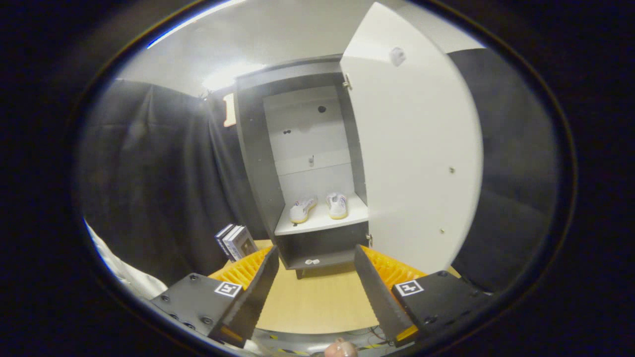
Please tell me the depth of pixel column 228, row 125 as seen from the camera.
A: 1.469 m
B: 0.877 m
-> B
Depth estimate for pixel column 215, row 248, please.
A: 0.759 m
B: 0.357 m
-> A
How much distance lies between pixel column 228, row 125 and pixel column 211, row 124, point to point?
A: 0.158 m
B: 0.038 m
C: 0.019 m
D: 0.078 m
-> A
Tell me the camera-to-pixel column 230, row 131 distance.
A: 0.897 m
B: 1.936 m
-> A
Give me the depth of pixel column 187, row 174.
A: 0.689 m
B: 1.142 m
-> A
